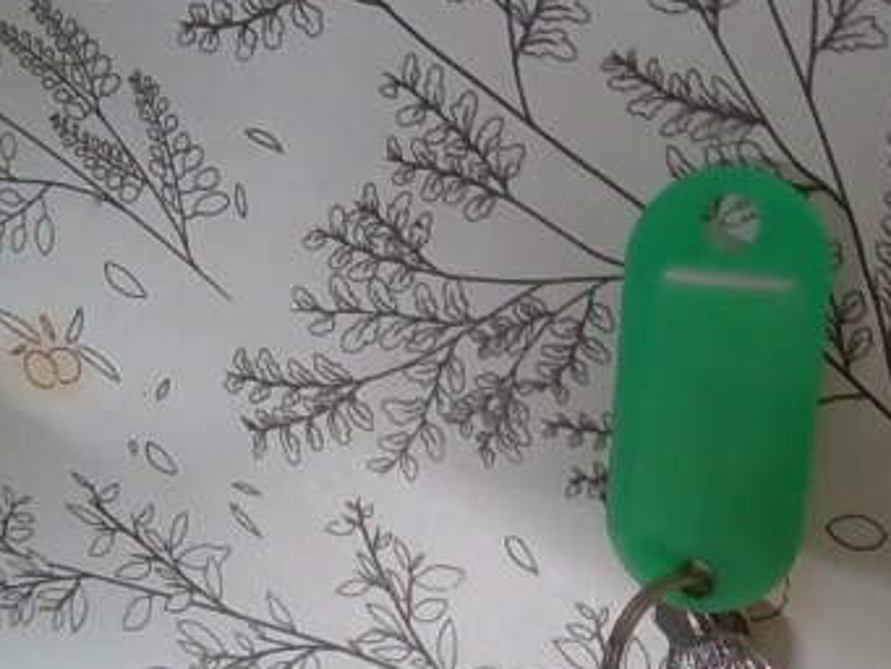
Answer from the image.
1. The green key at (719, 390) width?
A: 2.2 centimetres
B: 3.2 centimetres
A
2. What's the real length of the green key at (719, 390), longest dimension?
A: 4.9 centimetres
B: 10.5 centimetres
A
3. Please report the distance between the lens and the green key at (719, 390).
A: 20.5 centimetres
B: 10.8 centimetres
B
